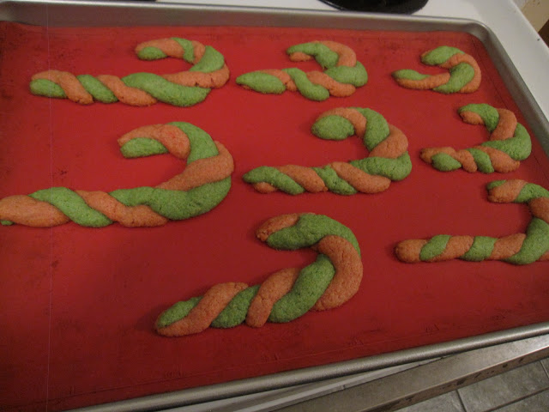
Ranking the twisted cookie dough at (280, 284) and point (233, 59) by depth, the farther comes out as point (233, 59).
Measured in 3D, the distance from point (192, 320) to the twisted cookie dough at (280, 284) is 5.6 cm.
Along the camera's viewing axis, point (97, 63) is 36.5 cm out.
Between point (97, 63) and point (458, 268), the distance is 29.9 cm.
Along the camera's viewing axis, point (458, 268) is 32.5 cm out.
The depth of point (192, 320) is 27.7 cm.
